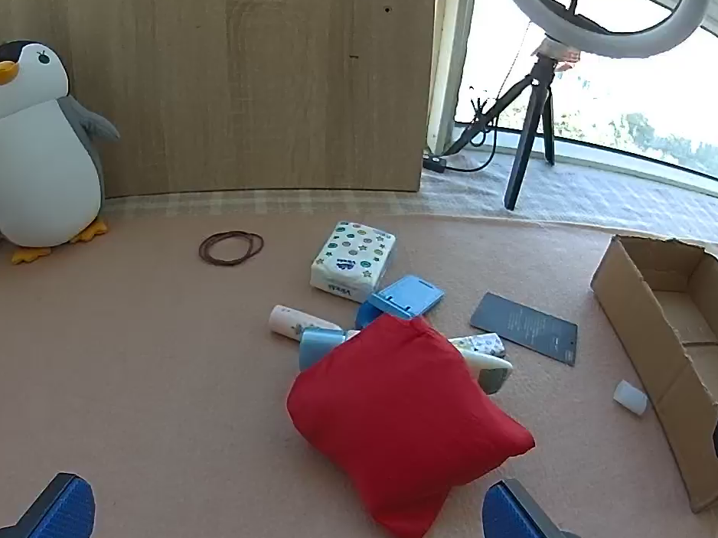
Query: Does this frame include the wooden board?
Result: Yep
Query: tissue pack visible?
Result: Yep
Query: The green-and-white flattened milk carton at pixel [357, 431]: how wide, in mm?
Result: Not in view
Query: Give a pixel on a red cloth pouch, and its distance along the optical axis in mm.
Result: [406, 418], 254 millimetres
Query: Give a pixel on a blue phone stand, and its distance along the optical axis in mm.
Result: [401, 301], 363 millimetres
